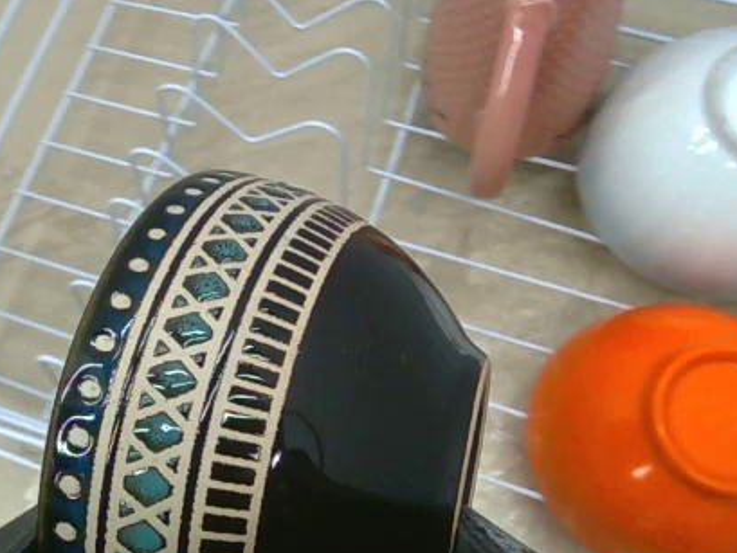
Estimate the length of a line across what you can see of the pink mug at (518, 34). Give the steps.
Physical span ≈ 7.3 cm
Edges: (432, 22), (615, 49)
Span in pixels = √((615 - 432)² + (49 - 22)²) = 185 px
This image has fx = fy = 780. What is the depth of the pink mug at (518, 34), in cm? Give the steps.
Depth = focal length · physical span / span in pixels = 780 · 7.3 / 185 = 30.8 cm
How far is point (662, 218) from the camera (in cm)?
31.0
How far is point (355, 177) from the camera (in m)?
0.395
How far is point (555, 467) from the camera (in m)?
0.299
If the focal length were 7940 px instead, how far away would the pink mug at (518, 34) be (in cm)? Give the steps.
Depth = focal length · physical span / span in pixels = 7940 · 7.3 / 185 = 313.3 cm
